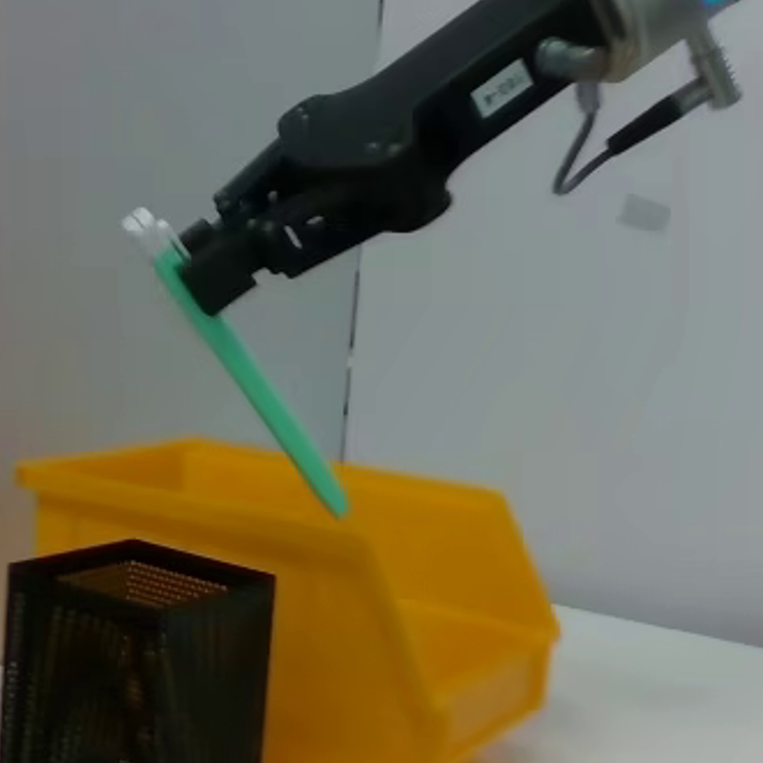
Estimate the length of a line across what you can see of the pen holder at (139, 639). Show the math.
Physical span ~ 9.5 cm
Edges: (0, 722), (260, 738)
Span in the image = sqrt((260 - 0)**2 + (738 - 722)**2) = 260 px
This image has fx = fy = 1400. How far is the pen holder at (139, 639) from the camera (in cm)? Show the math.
Distance = focal length * physical span / span in the image = 1400 * 9.5 / 260 = 51.2 cm
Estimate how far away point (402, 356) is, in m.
1.015
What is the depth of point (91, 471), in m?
0.677
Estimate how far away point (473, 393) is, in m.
0.990
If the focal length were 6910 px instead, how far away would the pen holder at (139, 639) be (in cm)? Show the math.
Distance = focal length * physical span / span in the image = 6910 * 9.5 / 260 = 252.5 cm
